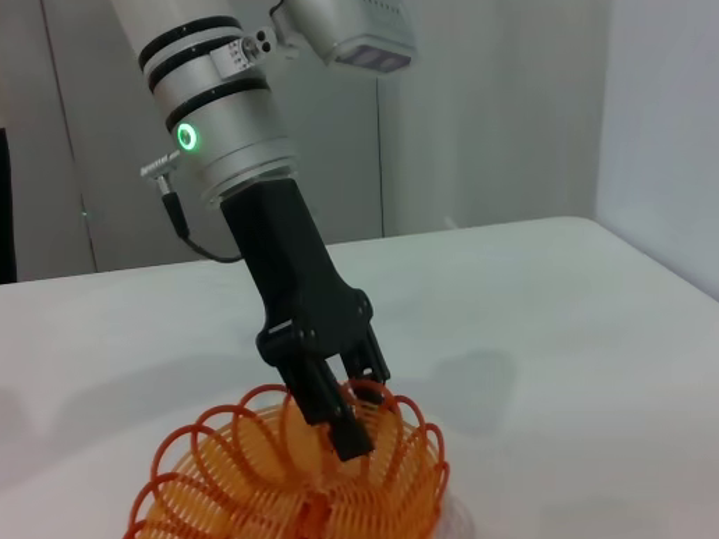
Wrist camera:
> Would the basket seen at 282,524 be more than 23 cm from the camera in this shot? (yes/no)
Yes.
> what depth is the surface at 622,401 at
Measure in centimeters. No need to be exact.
The depth is 54 cm.
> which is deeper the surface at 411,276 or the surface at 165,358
It's the surface at 411,276.
